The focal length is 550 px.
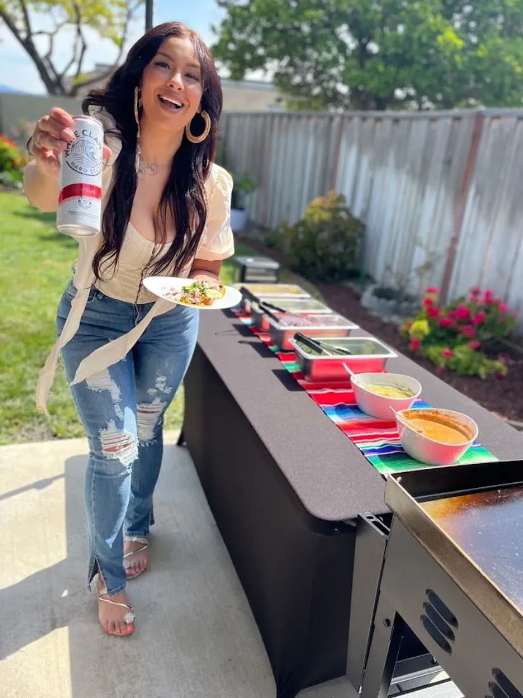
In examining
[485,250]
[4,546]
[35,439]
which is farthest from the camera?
[485,250]

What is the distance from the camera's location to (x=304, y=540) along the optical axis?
4.71 feet

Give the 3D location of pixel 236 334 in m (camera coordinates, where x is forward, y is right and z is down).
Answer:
(2.42, -0.11, -0.06)

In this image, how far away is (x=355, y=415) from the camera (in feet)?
5.89

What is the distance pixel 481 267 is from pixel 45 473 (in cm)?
379

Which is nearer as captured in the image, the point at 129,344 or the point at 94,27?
the point at 129,344

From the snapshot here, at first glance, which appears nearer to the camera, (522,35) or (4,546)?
(4,546)

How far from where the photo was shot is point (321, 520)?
129cm

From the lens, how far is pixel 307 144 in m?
7.63

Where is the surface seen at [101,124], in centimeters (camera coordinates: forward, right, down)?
(146, -42, -59)

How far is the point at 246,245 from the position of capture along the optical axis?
26.8ft

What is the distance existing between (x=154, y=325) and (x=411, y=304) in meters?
4.16

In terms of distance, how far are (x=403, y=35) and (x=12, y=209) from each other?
7710 millimetres

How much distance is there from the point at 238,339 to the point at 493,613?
1.63 m

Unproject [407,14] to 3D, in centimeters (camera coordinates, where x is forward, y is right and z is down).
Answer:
(1022, 271, -618)

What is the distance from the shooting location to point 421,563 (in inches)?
43.1

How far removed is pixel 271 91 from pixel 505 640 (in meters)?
25.1

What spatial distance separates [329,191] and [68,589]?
225 inches

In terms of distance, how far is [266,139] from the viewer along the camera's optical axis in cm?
884

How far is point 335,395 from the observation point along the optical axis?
6.31 ft

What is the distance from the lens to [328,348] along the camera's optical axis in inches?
82.1

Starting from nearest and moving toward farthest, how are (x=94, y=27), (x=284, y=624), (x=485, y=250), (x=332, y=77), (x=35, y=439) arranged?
(x=284, y=624), (x=35, y=439), (x=485, y=250), (x=332, y=77), (x=94, y=27)

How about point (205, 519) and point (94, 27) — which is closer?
point (205, 519)
